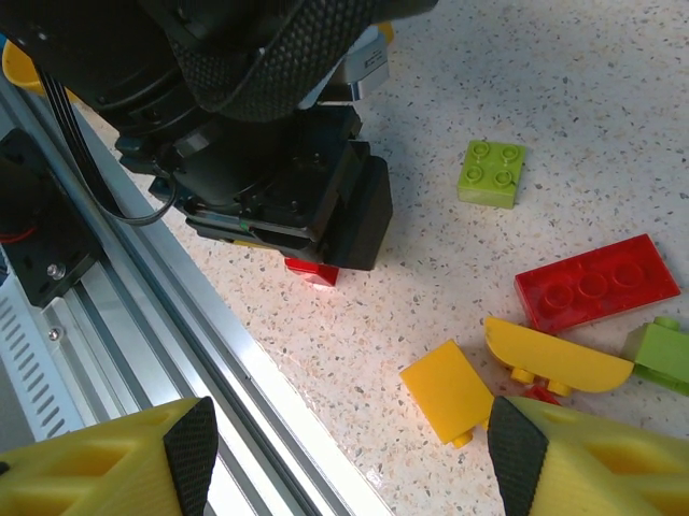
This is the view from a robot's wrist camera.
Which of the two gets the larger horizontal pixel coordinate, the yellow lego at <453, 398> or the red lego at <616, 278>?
the red lego
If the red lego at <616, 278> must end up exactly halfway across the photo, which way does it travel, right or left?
left
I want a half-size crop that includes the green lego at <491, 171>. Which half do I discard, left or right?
left
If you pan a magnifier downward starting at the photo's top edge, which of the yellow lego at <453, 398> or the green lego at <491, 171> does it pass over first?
the green lego
